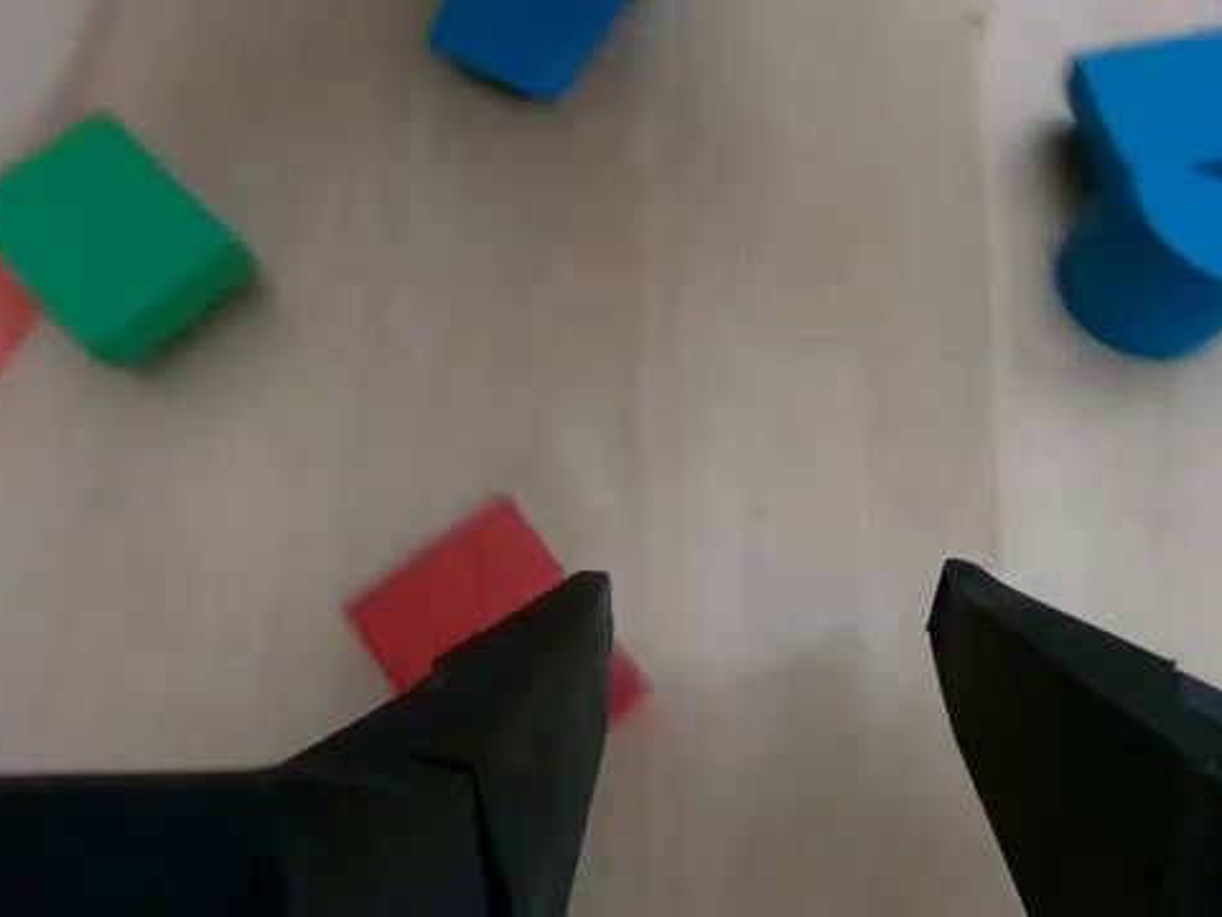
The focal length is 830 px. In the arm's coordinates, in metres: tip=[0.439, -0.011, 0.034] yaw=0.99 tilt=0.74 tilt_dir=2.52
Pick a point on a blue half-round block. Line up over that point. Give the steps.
Blue half-round block: at (1190, 250)
Spot straight below the gripper: (755, 648)
Gap right in the picture ≈ 0.071 m
Gap up in the picture ≈ 0.062 m
Picture right, in the arm's axes = (cos(yaw), sin(yaw)) = (cos(0.99), sin(0.99)) = (0.549, 0.836)
Picture up, in the arm's axes = (-sin(yaw), cos(yaw)) = (-0.836, 0.549)
Move = gap right · picture right + gap up · picture up = 0.071 · (0.549, 0.836) + 0.062 · (-0.836, 0.549) = (-0.013, 0.093) m
Target = tip + move = (0.439, -0.011) + (-0.013, 0.093) = (0.426, 0.082) m
Distance to move = √((-0.013)² + 0.093²) = 0.094 m
Lined up before moving (within 0.02 m)? 0.094 ≥ 0.02, so no
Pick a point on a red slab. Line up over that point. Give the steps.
Red slab: at (482, 569)
Spot straight below the gripper: (755, 648)
Gap right in the picture ≈ -0.044 m
Gap up in the picture ≈ 0.008 m
Picture right, in the arm's axes = (cos(yaw), sin(yaw)) = (cos(0.99), sin(0.99)) = (0.549, 0.836)
Picture up, in the arm's axes = (-sin(yaw), cos(yaw)) = (-0.836, 0.549)
Move = gap right · picture right + gap up · picture up = -0.044 · (0.549, 0.836) + 0.008 · (-0.836, 0.549) = (-0.031, -0.032) m
Target = tip + move = (0.439, -0.011) + (-0.031, -0.032) = (0.408, -0.043) m
Distance to move = √((-0.031)² + (-0.032)²) = 0.045 m
Lined up before moving (within 0.02 m)? 0.045 ≥ 0.02, so no
